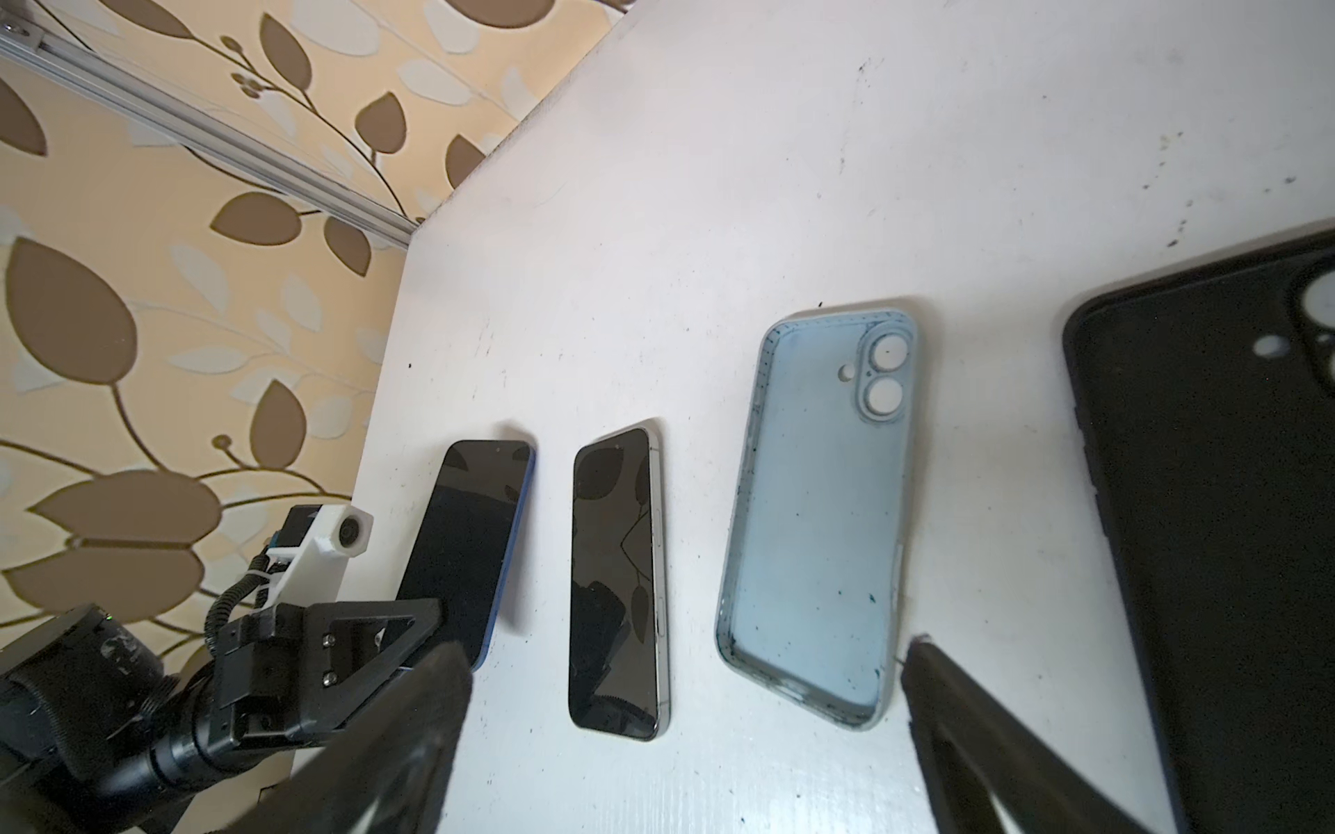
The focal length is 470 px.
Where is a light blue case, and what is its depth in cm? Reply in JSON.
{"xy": [808, 598], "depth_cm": 19.5}
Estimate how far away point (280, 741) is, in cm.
25.7
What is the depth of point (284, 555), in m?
0.32
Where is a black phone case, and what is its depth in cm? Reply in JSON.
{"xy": [1207, 424], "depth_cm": 13.1}
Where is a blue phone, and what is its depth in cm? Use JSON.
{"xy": [456, 568], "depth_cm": 32.8}
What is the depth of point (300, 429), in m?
0.64
